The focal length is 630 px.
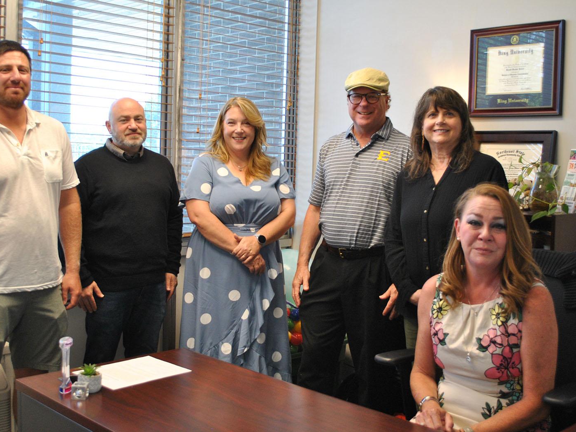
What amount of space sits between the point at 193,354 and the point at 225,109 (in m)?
1.20

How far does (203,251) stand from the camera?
2761mm

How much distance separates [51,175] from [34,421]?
100cm

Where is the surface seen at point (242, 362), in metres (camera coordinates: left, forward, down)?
(0.20, 2.78, 0.65)

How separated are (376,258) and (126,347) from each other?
1212 mm

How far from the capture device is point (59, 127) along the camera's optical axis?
2.51 m

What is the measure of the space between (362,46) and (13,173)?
2.45m

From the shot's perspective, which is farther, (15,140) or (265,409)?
(15,140)

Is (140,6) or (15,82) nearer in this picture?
(15,82)

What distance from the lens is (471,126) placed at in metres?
2.41

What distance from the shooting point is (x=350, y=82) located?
8.84 feet

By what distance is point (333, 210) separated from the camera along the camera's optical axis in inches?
106

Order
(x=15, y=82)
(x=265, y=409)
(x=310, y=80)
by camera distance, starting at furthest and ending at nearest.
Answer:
(x=310, y=80)
(x=15, y=82)
(x=265, y=409)

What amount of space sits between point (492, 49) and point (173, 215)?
187 cm

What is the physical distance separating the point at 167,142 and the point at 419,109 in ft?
5.52

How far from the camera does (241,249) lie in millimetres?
2688

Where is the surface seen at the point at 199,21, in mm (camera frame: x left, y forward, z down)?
(527, 3748, -1154)

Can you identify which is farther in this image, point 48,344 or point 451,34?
point 451,34

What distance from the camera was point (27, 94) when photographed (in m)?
2.34

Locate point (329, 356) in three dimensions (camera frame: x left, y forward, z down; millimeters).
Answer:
(-179, 2716, 602)

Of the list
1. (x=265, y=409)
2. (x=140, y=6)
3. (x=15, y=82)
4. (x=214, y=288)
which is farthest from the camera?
(x=140, y=6)

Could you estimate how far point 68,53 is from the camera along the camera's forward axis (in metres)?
3.27

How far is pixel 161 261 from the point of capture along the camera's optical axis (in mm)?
2787
